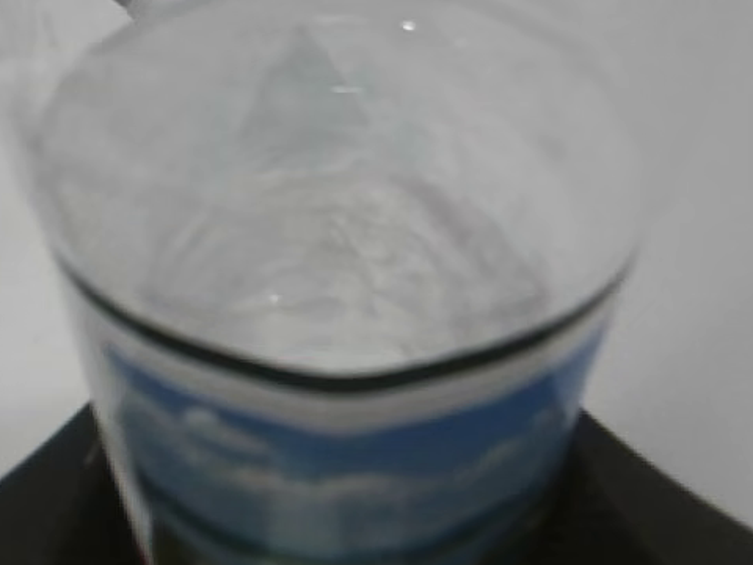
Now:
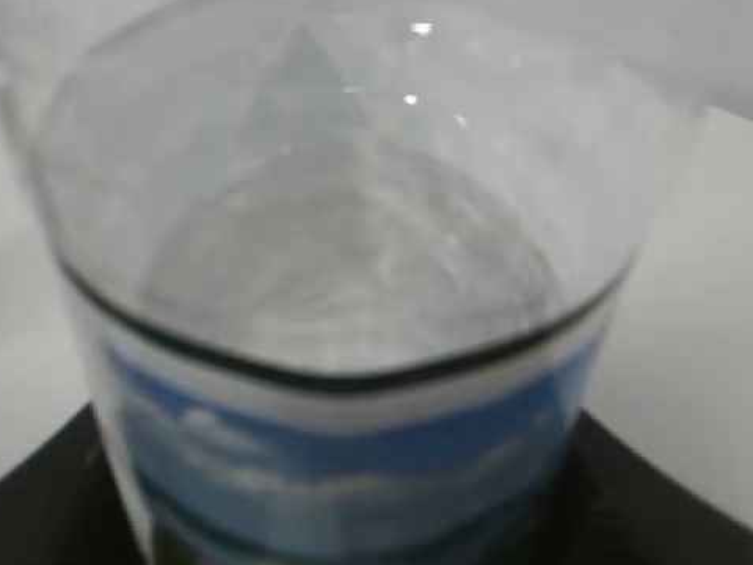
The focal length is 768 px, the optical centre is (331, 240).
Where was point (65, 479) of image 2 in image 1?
on the gripper
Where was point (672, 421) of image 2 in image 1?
out of view
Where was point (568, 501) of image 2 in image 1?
on the gripper
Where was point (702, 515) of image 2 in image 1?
on the gripper
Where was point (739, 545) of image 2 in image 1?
on the gripper
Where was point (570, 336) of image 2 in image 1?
moved
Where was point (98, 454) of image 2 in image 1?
on the gripper
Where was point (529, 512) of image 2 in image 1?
on the gripper
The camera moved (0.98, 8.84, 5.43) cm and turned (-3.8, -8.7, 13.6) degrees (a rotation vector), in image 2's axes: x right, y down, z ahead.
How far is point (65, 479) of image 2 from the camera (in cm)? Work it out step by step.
Same point in image 1: it moves with the camera, so can't triangulate
Depth: about 8.3 cm
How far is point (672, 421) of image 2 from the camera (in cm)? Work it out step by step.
Same point in image 1: out of view, so can't triangulate
Depth: about 19.6 cm
